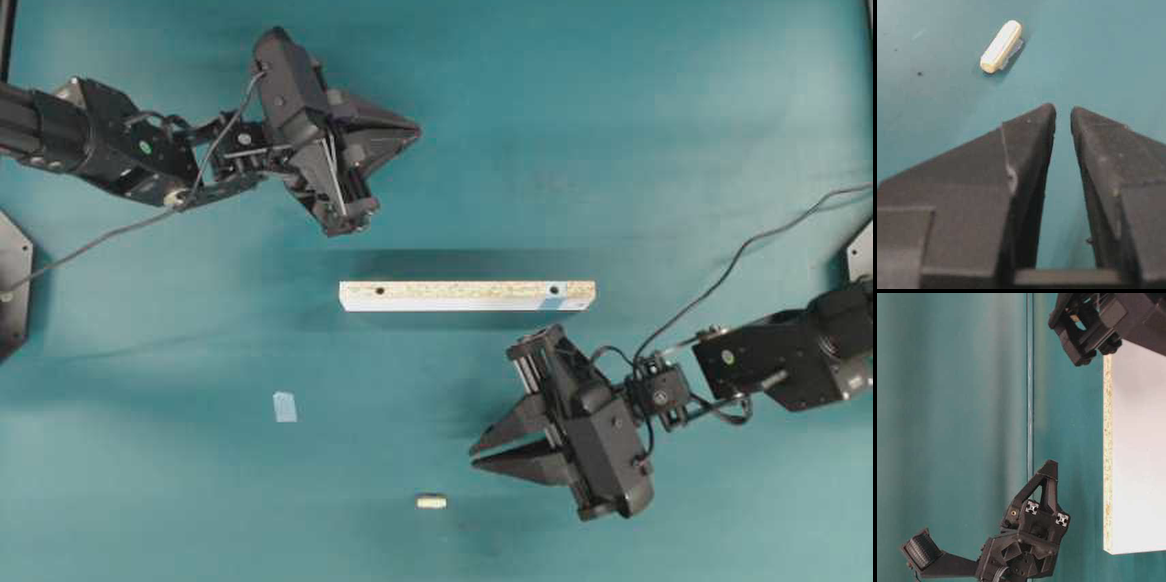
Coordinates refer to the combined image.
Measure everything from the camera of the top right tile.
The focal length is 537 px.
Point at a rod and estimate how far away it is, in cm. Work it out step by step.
Location: (1001, 47)
Opposite edges: (992, 40), (1013, 56)
Span in the image = √((1013 - 992)² + (56 - 40)²) = 26 px
Physical span ≈ 1.1 cm
Depth = focal length · physical span / span in the image = 537 · 1.1 / 26 = 22.7 cm
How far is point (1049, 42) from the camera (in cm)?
22.5
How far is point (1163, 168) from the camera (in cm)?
9.9
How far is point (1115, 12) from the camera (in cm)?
24.1
